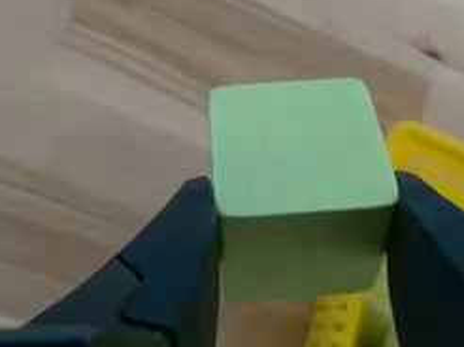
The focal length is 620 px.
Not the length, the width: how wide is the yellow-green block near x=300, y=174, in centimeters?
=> approx. 2.9 cm
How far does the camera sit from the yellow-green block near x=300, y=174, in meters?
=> approx. 0.099 m
